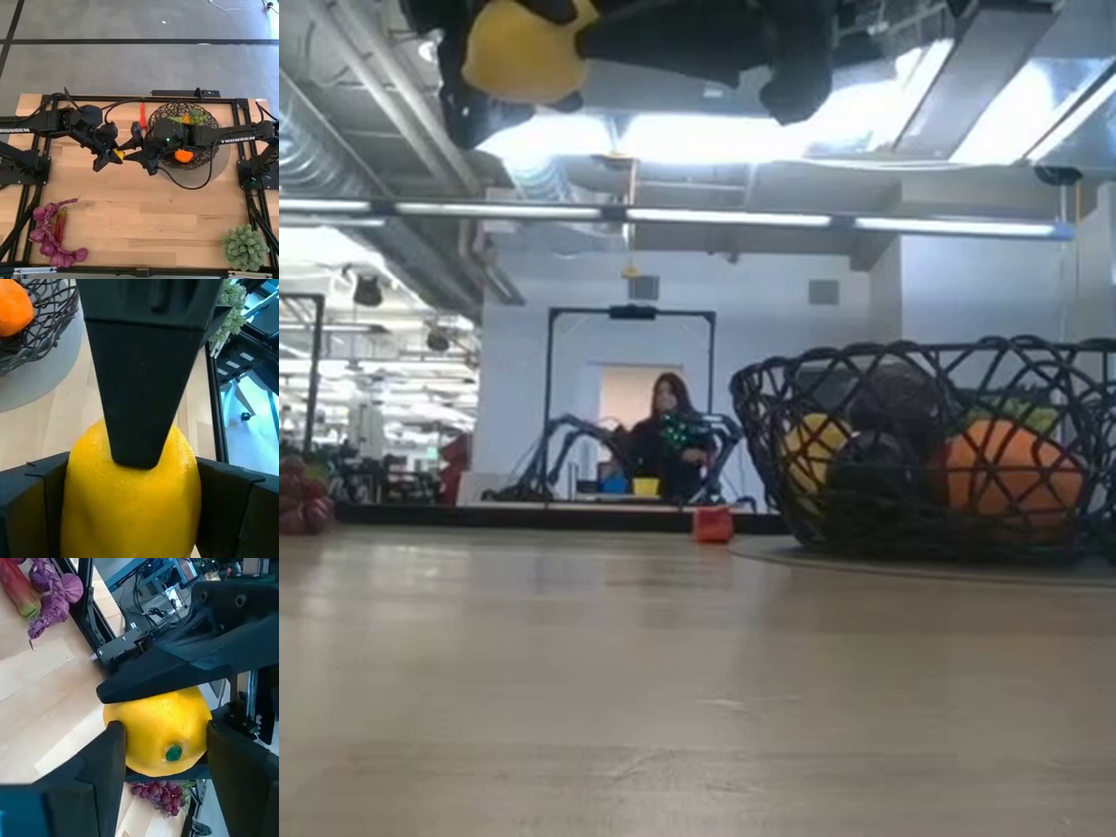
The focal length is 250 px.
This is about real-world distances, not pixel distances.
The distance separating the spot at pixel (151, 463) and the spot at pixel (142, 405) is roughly 2.2 centimetres.
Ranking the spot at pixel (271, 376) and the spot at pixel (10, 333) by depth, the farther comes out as the spot at pixel (271, 376).
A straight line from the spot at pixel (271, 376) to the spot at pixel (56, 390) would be 129.1 centimetres long.
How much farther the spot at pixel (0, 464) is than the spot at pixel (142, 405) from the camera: 22.2 centimetres.
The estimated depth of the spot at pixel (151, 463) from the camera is 7.9 centimetres.
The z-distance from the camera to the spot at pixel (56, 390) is 37.2 centimetres.
